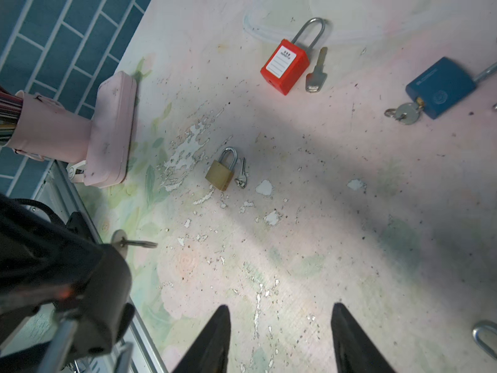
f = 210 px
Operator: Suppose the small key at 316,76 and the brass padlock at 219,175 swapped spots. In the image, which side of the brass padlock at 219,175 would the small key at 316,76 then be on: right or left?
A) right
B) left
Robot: B)
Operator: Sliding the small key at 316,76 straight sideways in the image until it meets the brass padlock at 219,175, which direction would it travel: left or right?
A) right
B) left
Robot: B)
